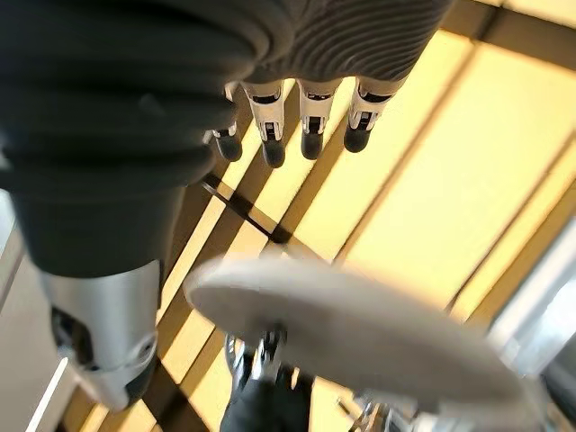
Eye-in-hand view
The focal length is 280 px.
1. What is the Euclidean distance between the spot at pixel 431,397 and the spot at pixel 400,40?
(A) 0.163 metres (B) 0.241 metres
A
2. how far is it the spot at pixel 151,32 to the spot at pixel 354,311
(A) 0.112 metres (B) 0.329 metres (C) 0.065 metres (D) 0.192 metres
A
3. Which one is closer to the lens, the spot at pixel 151,32 or the spot at pixel 388,73, in this image?
(A) the spot at pixel 151,32 (B) the spot at pixel 388,73
A
4. How far away from the viewer does the spot at pixel 400,40 sit?
(A) 0.144 metres (B) 0.271 metres (C) 0.510 metres (D) 0.076 metres
D
5. Quick one: the spot at pixel 402,292 or the spot at pixel 431,397, which is farther out from the camera?
(A) the spot at pixel 431,397 (B) the spot at pixel 402,292
A
6. How far away does the spot at pixel 498,372 sit from the point where this was shot?
(A) 0.176 metres (B) 0.266 metres (C) 0.117 metres (D) 0.401 metres
C
7. If I'm looking through this camera, how far away is the spot at pixel 354,311?
(A) 0.119 metres (B) 0.064 metres (C) 0.223 metres
A
8. Straight-line distance, the spot at pixel 388,73 to the spot at pixel 498,372?
(A) 0.125 metres (B) 0.214 metres
A
